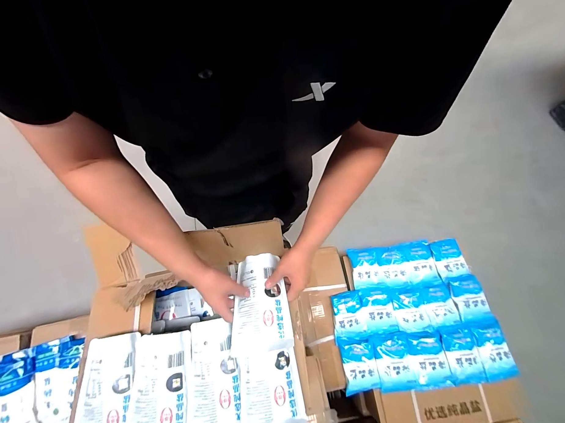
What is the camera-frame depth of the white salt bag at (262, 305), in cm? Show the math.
Edges: (249, 256), (263, 352)
Actual size parallel to the image plane ≈ 20.8 cm
Size in pixels = √((263 - 249)² + (352 - 256)²) = 97 px
Focal length ≈ 240 px
Depth = focal length × actual size / size in pixels = 240 × 20.8 / 97 = 51.5 cm
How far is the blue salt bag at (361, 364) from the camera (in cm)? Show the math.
Edges: (355, 339), (363, 391)
Actual size parallel to the image plane ≈ 17.5 cm
Size in pixels = √((363 - 355)² + (391 - 339)²) = 53 px
Depth = focal length × actual size / size in pixels = 240 × 17.5 / 53 = 79.2 cm
